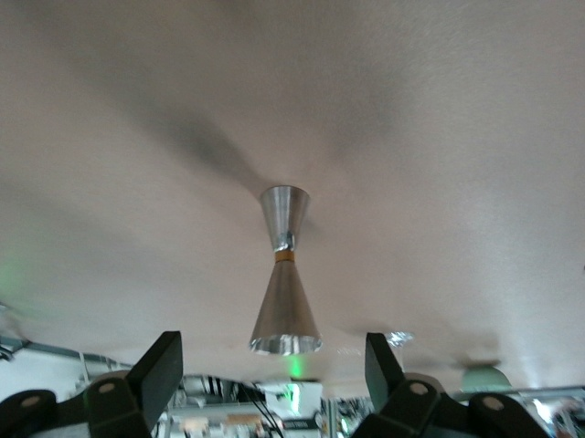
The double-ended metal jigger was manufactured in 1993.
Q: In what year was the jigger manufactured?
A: 1993
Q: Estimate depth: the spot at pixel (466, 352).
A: approx. 83.0 centimeters
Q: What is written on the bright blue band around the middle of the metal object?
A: The band around its middle is brownish-orange, not bright blue, and no writing can be seen on it.
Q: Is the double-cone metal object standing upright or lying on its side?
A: Standing upright
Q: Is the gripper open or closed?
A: Open
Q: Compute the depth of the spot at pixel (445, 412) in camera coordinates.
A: approx. 10.3 centimeters
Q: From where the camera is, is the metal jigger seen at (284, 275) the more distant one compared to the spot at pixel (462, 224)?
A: no
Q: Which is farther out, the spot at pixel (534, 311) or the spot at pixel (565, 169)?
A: the spot at pixel (534, 311)
